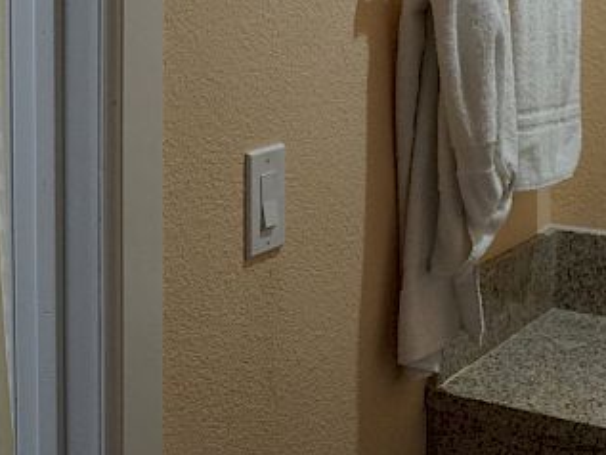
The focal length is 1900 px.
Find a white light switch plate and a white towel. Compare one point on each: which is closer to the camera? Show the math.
White light switch plate: pixel (264, 199), depth ≈ 197.6 cm
White towel: pixel (454, 132), depth ≈ 220.3 cm
Compare the depths: 197.6 < 220.3
Closer: white light switch plate
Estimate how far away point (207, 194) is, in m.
1.897
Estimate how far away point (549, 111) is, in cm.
241.5
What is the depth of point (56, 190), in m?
1.783
